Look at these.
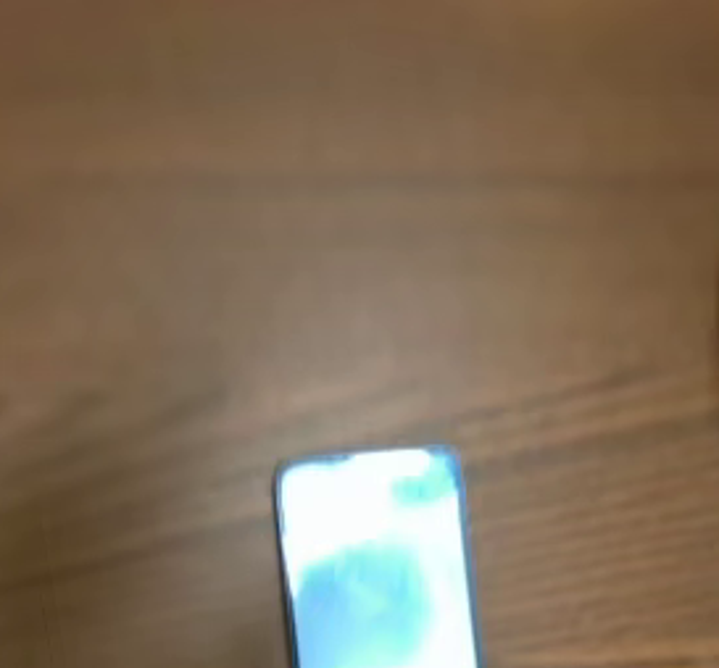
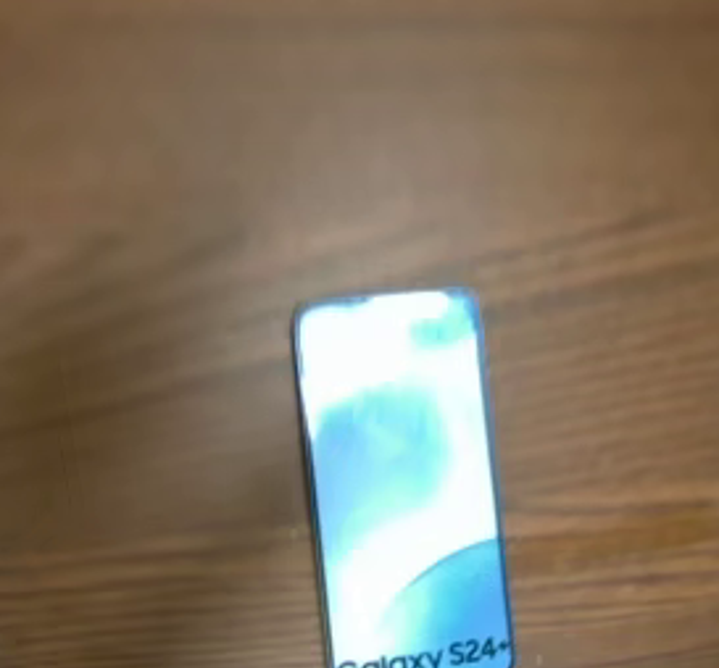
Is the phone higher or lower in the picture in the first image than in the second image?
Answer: lower
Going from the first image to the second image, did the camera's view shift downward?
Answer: yes
